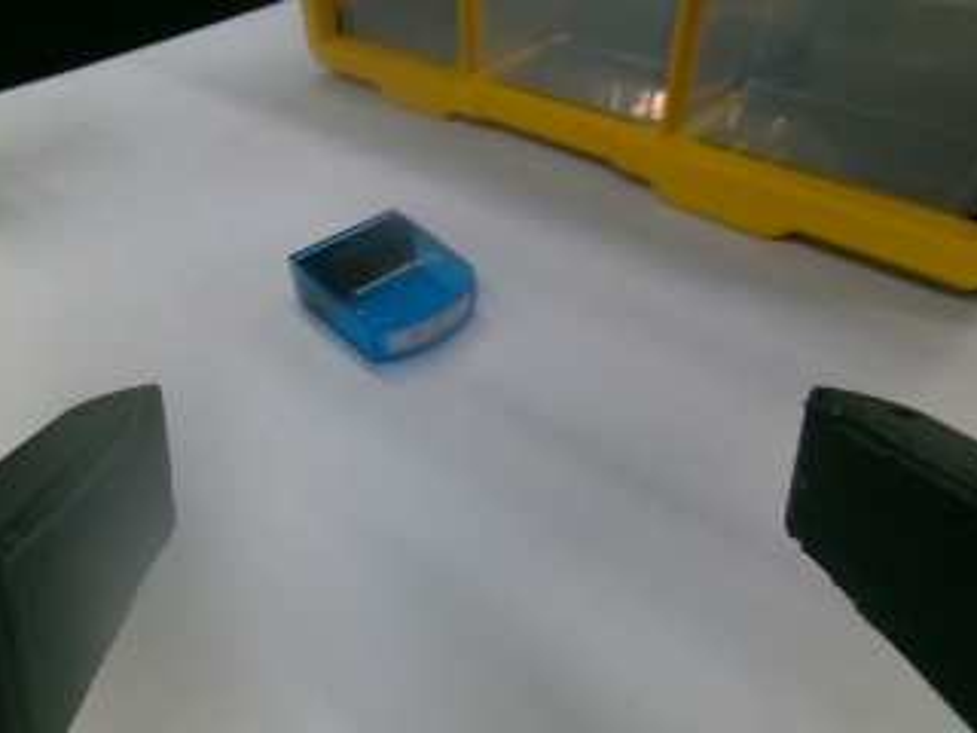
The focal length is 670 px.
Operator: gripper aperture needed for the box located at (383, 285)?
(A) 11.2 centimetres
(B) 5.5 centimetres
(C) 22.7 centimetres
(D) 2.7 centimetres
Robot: B
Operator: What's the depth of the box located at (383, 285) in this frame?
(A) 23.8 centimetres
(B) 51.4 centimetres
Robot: A
